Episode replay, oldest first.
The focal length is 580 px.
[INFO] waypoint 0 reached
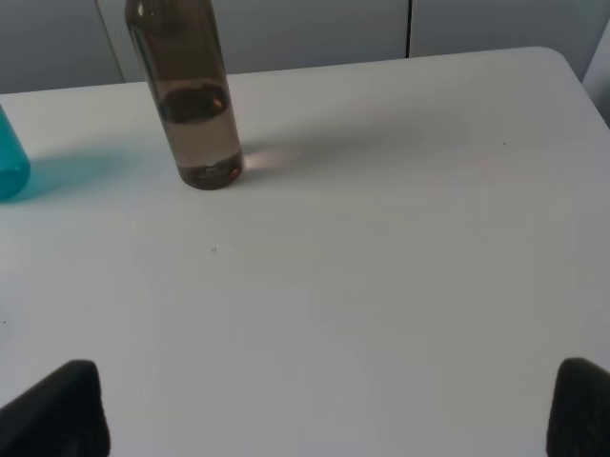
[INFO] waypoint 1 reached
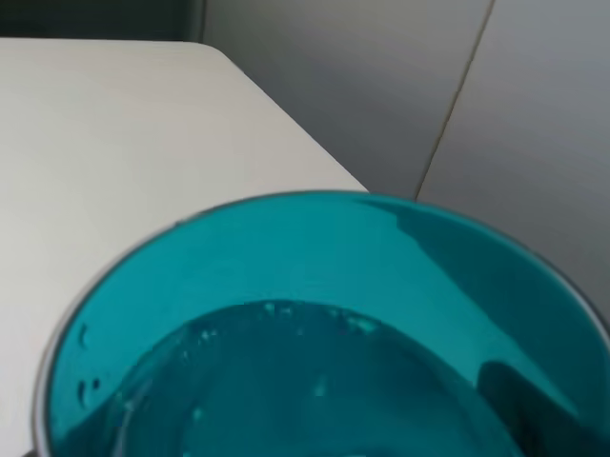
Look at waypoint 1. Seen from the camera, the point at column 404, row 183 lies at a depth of 558 mm.
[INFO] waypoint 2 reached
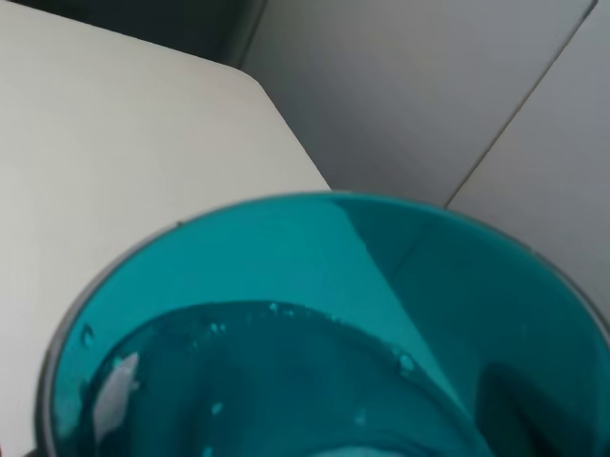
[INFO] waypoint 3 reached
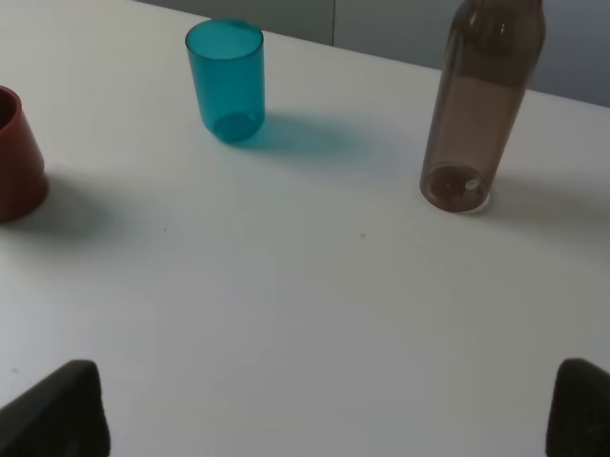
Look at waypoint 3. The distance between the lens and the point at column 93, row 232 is 451 mm.
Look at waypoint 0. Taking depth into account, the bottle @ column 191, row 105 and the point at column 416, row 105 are 231 mm apart.
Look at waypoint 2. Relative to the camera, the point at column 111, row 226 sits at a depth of 347 mm.
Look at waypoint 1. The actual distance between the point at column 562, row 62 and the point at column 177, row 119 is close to 288 mm.
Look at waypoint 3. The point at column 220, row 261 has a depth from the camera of 435 mm.
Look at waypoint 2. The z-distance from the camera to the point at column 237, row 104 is 547 mm.
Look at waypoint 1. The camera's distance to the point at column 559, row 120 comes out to 432 mm.
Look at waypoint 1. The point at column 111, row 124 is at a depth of 433 mm.
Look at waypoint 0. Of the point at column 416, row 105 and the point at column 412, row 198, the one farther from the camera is the point at column 416, row 105.
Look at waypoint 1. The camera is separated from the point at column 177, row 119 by 458 mm.
